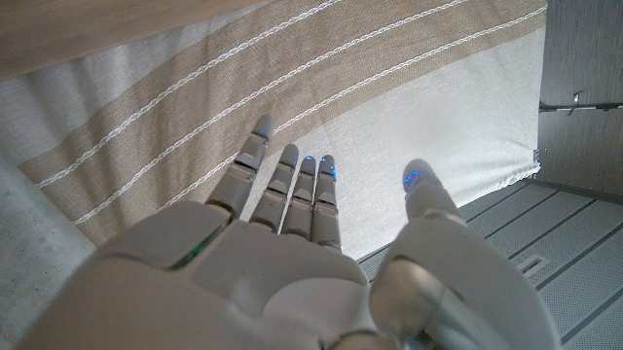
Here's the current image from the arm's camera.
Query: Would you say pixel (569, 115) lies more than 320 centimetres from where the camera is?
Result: no
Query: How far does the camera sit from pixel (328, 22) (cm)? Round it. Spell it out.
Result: sixty centimetres
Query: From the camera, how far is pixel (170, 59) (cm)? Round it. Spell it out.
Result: fifty-three centimetres
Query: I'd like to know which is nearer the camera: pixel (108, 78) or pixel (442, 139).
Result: pixel (108, 78)
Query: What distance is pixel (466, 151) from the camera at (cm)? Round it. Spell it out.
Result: eighty-three centimetres
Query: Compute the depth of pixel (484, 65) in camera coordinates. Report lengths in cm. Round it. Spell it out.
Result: seventy-five centimetres
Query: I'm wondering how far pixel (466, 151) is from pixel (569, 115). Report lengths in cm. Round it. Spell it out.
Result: one hundred thirty-four centimetres
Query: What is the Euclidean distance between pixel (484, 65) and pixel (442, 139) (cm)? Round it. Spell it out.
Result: twenty-seven centimetres
